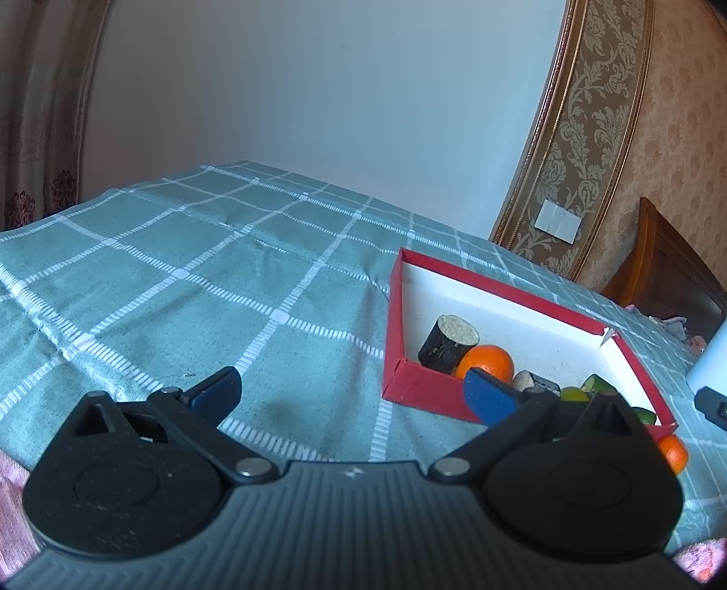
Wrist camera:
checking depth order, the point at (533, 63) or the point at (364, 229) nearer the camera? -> the point at (364, 229)
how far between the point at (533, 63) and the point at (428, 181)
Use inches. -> 18.1 inches
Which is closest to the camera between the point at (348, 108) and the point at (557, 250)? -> the point at (348, 108)
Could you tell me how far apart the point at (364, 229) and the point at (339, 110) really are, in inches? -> 17.7 inches
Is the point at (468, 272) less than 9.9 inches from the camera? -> no
